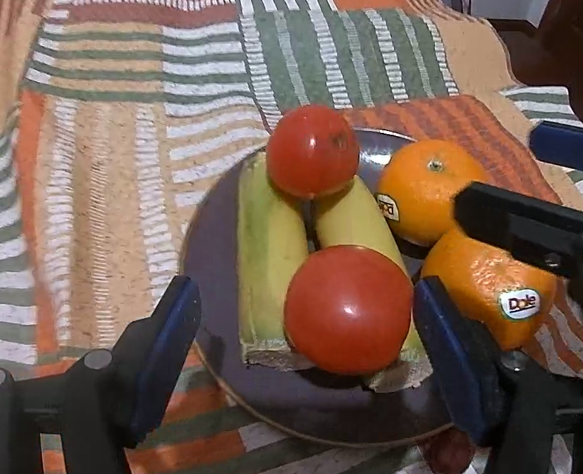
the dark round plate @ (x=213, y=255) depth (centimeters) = 20.4
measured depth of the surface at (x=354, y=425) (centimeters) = 16.0
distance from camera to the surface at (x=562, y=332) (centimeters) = 19.1
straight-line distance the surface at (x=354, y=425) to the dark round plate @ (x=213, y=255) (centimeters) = 11.1
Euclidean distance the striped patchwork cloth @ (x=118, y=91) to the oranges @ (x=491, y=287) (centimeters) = 28.8
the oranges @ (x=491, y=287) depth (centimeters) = 14.7
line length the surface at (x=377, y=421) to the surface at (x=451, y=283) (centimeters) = 7.1
